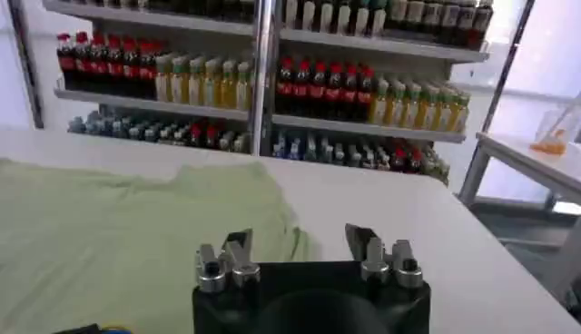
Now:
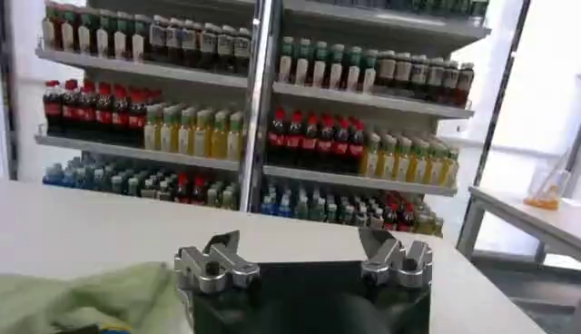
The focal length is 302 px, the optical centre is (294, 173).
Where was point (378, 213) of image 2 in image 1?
[384, 160]
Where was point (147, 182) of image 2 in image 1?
[162, 133]
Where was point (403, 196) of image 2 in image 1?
[410, 143]
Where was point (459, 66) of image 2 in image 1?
[477, 4]
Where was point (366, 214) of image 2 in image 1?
[373, 161]
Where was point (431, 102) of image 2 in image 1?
[444, 45]
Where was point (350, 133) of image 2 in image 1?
[359, 80]
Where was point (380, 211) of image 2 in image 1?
[387, 157]
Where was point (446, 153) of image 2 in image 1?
[456, 99]
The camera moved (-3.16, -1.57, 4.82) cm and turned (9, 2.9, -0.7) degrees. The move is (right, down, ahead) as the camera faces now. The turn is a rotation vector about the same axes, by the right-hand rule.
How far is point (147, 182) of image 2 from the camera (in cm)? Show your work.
Match in image 1: (162, 133)
Lens distortion: small
With the camera's turn undone = (162, 133) rotated by (-9, -2.9, 0.7) degrees = (145, 179)
Parallax in y = 179 − 182 = -3 px, too small to triangulate
Depth ≈ 135.8 cm
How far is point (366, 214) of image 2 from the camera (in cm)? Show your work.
Match in image 1: (373, 161)
Lens distortion: small
With the camera's turn undone = (373, 161) rotated by (-9, -2.9, 0.7) degrees = (357, 209)
Parallax in x = 357 − 366 = -9 px, too small to triangulate
Depth ≈ 141.5 cm
